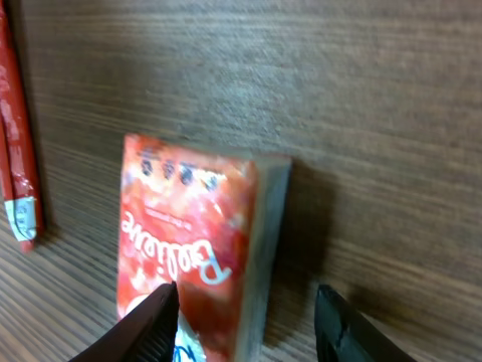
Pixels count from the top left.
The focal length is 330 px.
If the orange plastic packet at pixel 13,147 were pushed sideways toward the image's nearest edge, would it go right or left? Answer in JSON.
Answer:
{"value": "left"}
If the photo were rotated 180 degrees, would the orange plastic-wrapped tissue pack be to the right or left of the orange plastic packet at pixel 13,147? Answer in JSON.
Answer:
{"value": "left"}
Judging sizes from this photo as if everything were the same distance away, would you underestimate or overestimate the size of the orange plastic packet at pixel 13,147 relative to the orange plastic-wrapped tissue pack? Answer in JSON.
Answer:
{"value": "underestimate"}
Which of the orange plastic packet at pixel 13,147 or the orange plastic-wrapped tissue pack could a straight wire from the camera reach only using the longer length? Answer in JSON.
Answer:
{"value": "the orange plastic packet"}
